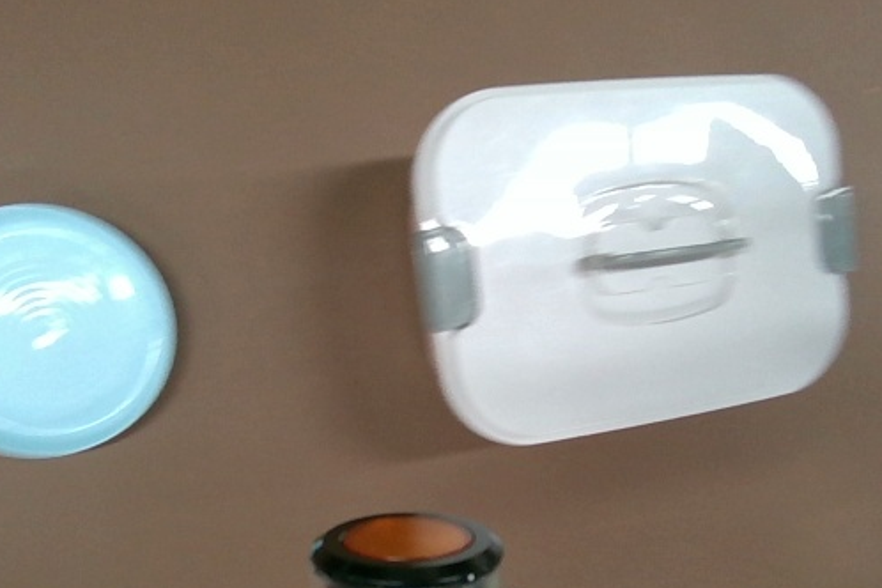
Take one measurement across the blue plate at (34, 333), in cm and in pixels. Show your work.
Real size ≈ 18.5 cm
Edge pixels: (23, 206), (43, 455)
Apparent size = √((43 − 23)² + (455 − 206)²) = 250 px
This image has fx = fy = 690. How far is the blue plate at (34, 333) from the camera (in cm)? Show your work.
Distance = focal length × real size ÷ apparent size = 690 × 18.5 ÷ 250 = 51.1 cm
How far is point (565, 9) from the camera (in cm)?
60.7
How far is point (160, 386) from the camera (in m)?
0.53
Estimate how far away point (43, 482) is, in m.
0.53
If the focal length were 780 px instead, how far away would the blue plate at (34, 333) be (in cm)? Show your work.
Distance = focal length × real size ÷ apparent size = 780 × 18.5 ÷ 250 = 57.7 cm
